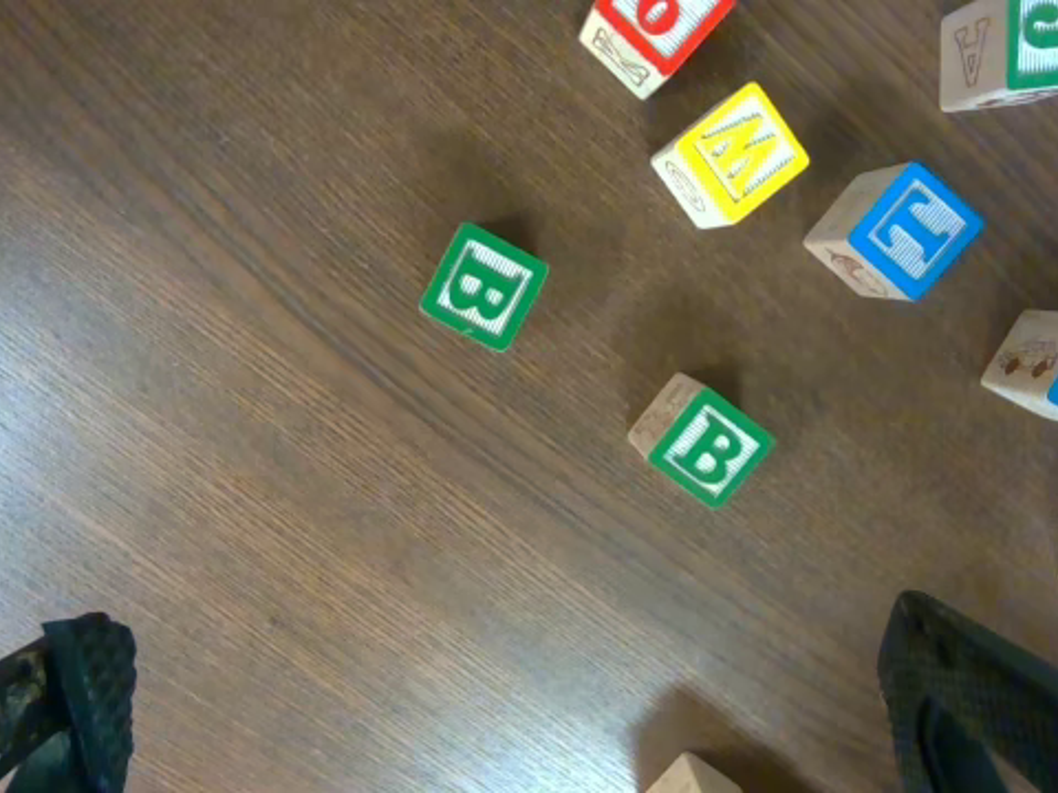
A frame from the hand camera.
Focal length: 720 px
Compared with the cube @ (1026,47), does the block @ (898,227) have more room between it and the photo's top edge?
yes
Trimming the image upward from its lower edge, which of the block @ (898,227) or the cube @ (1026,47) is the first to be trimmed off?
the block
